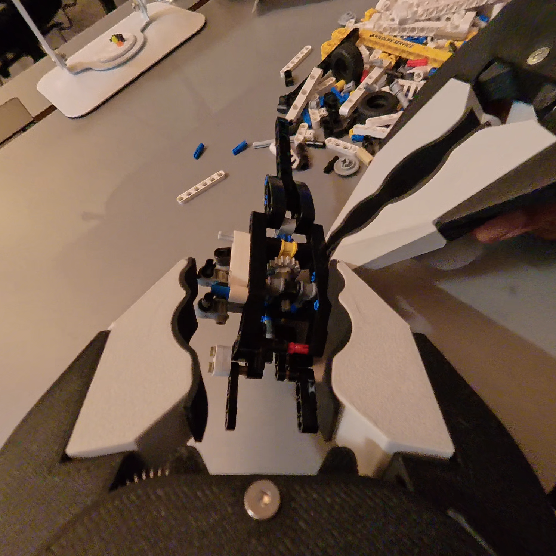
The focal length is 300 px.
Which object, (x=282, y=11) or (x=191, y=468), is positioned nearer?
(x=191, y=468)

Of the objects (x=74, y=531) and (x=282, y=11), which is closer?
(x=74, y=531)

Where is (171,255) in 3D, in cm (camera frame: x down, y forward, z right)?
(-1.7, 23.9, -8.6)

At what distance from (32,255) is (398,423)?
0.335 meters

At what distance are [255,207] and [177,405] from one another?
197 mm

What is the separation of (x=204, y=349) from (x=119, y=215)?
16.3 centimetres

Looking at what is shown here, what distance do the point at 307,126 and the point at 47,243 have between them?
0.262m

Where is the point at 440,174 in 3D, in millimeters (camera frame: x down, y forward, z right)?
(-41, 125, 64)

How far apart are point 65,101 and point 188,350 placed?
18.53 inches

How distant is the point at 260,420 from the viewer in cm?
16.7

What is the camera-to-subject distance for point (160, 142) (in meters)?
0.314

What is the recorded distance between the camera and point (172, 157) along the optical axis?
0.981 feet

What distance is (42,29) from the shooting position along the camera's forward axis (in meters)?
1.519

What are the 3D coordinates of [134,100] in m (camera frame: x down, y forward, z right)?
(-0.210, 0.366, -0.173)

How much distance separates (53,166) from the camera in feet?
1.108

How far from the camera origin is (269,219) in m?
0.157

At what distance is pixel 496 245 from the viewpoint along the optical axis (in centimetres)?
18.9

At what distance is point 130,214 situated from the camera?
27.2 cm

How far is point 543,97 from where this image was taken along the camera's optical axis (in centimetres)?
10.8

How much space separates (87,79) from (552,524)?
22.07 inches
